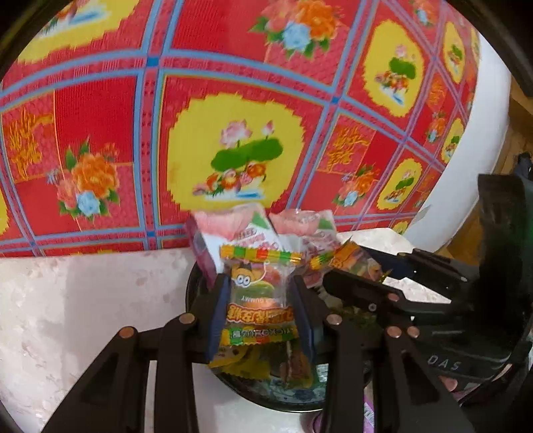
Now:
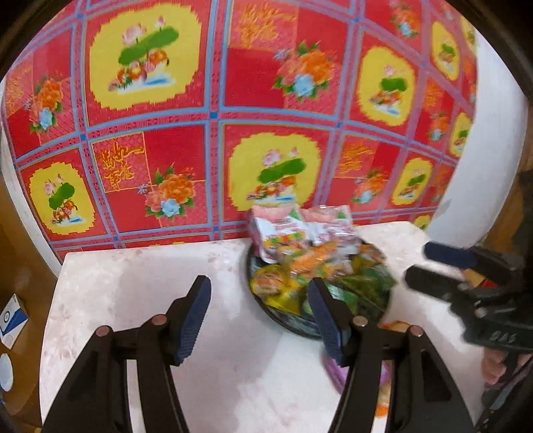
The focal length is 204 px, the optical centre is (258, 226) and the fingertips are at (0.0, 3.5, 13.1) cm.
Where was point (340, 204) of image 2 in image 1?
[322, 208]
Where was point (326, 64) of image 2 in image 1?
[330, 20]
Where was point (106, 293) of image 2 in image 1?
[20, 320]
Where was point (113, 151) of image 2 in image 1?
[20, 123]
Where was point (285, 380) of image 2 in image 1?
out of view
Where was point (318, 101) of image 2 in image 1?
[313, 62]
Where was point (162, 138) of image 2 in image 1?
[77, 99]
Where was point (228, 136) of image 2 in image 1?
[170, 95]
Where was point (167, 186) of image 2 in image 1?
[81, 172]
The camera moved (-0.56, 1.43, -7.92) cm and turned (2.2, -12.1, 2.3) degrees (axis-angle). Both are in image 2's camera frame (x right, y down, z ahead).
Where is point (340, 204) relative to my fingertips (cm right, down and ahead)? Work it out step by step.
Same point in image 1: (322, 208)
Lens distortion: too large to triangulate
Estimated depth: about 29.7 cm
Right of the camera: about 12.7 cm
Down from the camera: about -3.5 cm
From the fingertips = (right, down, depth) - fingertips = (12.7, -3.5, 29.7) - (0.0, 3.5, 13.1) = (12.7, -7.0, 16.6) cm
Between the fingers? no
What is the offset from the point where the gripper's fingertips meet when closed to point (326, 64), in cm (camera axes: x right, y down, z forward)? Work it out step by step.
Same point in image 1: (330, 20)
Lens distortion: too large to triangulate
Estimated depth: about 15.9 cm
Right of the camera: about 7.3 cm
Down from the camera: about -17.5 cm
From the fingertips = (right, down, depth) - fingertips = (7.3, -17.5, 15.9) - (0.0, 3.5, 13.1) = (7.3, -21.0, 2.8) cm
Between the fingers? no
